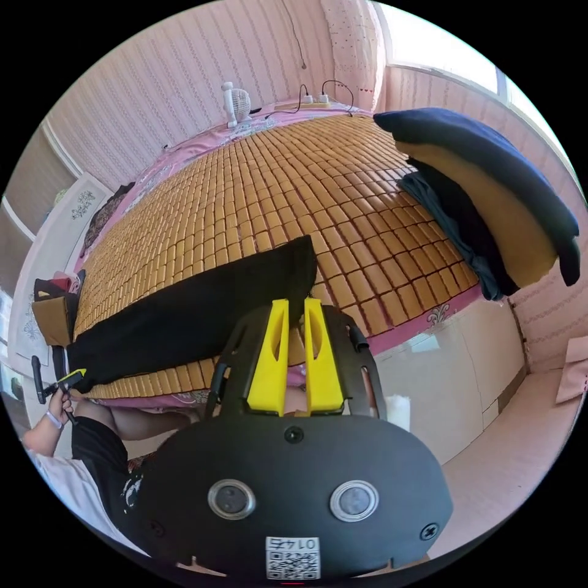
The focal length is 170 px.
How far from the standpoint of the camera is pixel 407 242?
19.9 cm

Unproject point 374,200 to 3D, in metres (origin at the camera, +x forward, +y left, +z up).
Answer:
(0.235, -0.128, 0.163)

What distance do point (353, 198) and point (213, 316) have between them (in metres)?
0.278

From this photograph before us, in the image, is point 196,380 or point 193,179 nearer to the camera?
point 196,380

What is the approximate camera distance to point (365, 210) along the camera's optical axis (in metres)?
0.230

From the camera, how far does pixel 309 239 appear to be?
0.732 feet

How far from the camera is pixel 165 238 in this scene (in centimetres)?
31.7

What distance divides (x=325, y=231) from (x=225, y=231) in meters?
0.171

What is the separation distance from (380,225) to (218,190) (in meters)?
0.369

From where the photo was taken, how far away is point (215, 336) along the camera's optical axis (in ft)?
0.650

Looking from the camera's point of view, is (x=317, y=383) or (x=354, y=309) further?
(x=354, y=309)

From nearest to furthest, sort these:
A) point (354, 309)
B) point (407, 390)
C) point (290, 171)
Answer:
point (354, 309)
point (290, 171)
point (407, 390)

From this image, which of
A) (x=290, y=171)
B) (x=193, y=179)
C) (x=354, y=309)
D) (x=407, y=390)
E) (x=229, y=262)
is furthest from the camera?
(x=407, y=390)

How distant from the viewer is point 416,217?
21.1 centimetres

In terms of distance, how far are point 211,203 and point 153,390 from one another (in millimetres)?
388

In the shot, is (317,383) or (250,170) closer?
(317,383)

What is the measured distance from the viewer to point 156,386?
0.654ft

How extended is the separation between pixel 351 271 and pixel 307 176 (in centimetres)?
23.0

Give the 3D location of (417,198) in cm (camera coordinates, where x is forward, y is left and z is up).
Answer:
(21.9, -20.8, 17.4)

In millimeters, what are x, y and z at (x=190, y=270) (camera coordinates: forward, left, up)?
(258, 179, 52)

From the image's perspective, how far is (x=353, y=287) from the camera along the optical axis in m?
0.194

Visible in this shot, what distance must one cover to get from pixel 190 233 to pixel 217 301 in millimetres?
197

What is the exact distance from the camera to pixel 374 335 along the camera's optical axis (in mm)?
173
